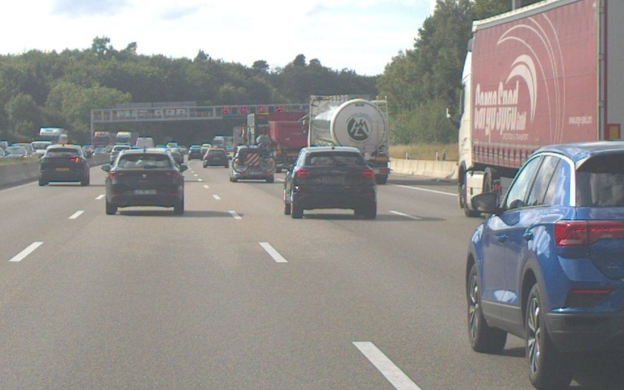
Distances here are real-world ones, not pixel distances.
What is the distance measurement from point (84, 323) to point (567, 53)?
68.0 ft

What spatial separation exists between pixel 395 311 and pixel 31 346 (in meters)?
4.57

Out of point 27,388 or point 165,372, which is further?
point 165,372

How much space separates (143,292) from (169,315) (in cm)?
312

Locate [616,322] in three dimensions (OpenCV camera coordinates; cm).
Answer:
(163, 68, 1219)

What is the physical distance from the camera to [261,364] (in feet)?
51.6

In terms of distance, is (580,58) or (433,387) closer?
(433,387)

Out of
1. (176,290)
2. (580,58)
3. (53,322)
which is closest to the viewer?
(53,322)

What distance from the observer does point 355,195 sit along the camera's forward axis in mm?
45542

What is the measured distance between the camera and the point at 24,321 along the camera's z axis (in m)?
19.3

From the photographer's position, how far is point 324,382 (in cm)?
1448

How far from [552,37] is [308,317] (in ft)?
68.2

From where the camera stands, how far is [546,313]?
14.1 metres

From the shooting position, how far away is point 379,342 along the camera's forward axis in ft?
57.4

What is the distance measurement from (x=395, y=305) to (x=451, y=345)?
4.22 m

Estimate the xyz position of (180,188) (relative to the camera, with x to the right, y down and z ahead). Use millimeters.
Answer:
(-2774, -142, 47727)

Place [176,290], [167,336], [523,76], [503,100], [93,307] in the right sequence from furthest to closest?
[503,100] > [523,76] > [176,290] > [93,307] > [167,336]

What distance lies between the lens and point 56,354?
16.3 meters

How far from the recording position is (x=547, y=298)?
46.8ft

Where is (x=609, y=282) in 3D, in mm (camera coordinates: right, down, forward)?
(1604, 467, 12306)

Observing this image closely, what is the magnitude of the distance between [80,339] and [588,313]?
581 cm

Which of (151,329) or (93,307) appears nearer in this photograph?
(151,329)

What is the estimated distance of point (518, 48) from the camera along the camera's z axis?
4405 centimetres
